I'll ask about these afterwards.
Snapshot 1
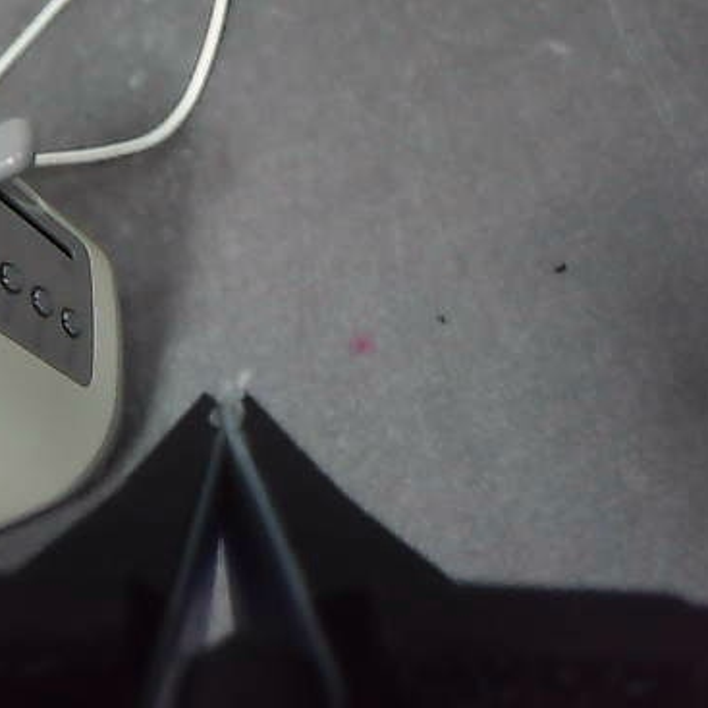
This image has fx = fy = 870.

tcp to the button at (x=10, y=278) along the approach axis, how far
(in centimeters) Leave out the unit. 20.9
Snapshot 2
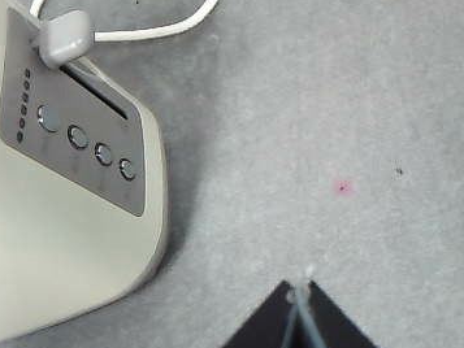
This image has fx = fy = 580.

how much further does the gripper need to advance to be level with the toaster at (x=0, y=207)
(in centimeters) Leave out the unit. 13.1
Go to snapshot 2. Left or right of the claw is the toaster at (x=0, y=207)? left
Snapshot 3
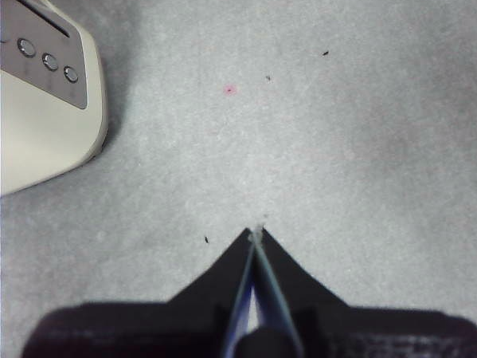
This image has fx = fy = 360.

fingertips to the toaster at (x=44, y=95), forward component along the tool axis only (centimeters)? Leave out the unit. 14.7
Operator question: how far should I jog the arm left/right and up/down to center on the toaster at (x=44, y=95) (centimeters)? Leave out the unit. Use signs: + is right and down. [-15.7, -2.5]
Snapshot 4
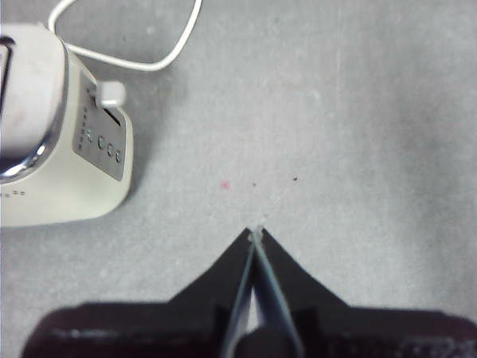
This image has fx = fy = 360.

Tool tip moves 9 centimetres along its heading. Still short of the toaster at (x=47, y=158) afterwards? Yes
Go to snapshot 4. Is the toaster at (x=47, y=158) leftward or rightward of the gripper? left
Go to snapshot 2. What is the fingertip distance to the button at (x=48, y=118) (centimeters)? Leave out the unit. 21.4
